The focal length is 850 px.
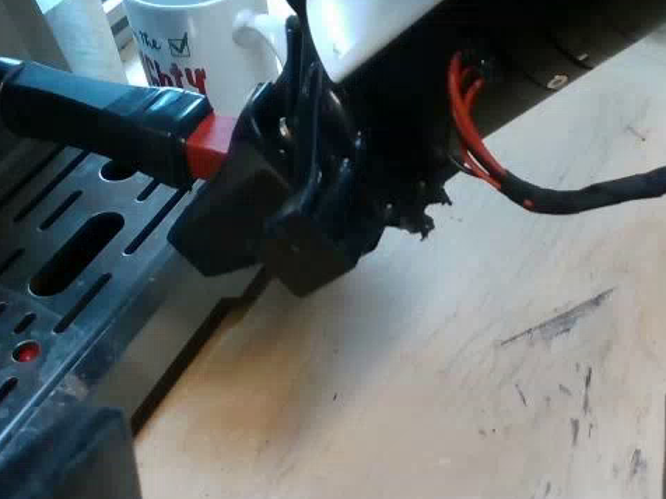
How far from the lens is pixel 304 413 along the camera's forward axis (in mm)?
382

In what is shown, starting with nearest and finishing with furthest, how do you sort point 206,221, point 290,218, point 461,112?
point 290,218 → point 461,112 → point 206,221

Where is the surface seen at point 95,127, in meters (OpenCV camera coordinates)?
(-0.078, -0.040, 0.286)

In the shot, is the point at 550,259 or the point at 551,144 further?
the point at 551,144

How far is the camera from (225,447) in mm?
374

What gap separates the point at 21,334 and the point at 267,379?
108mm

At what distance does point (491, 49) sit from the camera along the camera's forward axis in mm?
217

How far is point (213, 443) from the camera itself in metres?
0.375

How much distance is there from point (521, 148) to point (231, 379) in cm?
22.6

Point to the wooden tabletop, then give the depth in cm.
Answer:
(549, 334), 40.1 cm

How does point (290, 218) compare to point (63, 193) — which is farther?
point (63, 193)

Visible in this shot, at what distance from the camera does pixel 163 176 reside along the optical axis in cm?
28.3

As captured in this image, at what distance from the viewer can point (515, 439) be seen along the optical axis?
1.187 ft

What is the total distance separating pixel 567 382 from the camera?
38.0 cm

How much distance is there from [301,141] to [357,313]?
0.707ft

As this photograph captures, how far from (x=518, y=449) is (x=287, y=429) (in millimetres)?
101

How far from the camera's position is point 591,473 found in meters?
0.347

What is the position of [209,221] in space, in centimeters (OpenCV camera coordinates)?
(-4.0, -0.9, 27.8)

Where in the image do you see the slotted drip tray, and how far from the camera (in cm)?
(17, 294), 37.4 cm
